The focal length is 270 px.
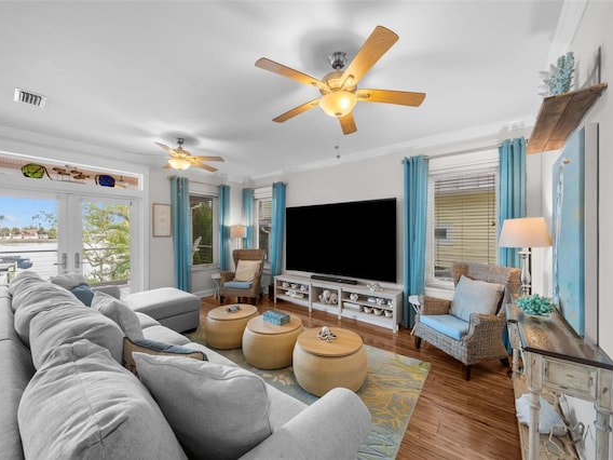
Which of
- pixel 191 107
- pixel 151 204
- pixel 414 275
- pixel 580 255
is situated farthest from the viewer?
pixel 151 204

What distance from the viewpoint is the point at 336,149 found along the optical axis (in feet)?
13.2

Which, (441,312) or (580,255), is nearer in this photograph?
(580,255)

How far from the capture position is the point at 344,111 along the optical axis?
76.5 inches

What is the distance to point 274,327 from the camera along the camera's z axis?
8.38 ft

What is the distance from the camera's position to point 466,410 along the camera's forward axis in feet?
6.50

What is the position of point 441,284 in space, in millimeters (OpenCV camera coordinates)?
(1772, 716, 3513)

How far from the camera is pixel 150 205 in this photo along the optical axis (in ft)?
14.8

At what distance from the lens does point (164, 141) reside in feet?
11.9

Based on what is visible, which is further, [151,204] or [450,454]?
[151,204]

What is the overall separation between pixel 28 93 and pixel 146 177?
209 centimetres

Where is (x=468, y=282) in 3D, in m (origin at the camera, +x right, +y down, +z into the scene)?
(1.71, 0.55, 2.82)

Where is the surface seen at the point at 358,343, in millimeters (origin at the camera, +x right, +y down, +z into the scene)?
(427, 933, 2193)

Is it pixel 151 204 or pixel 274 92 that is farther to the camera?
pixel 151 204

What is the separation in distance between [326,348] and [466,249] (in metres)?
2.33

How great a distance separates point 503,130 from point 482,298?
1905 millimetres

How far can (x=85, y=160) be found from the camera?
3.80 metres

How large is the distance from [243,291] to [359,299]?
1968mm

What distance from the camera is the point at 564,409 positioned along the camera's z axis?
1.80 meters

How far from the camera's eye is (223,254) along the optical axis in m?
5.67

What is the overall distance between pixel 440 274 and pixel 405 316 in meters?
0.74

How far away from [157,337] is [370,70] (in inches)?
105

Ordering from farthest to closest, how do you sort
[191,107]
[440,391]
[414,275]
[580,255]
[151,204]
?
[151,204], [414,275], [191,107], [440,391], [580,255]
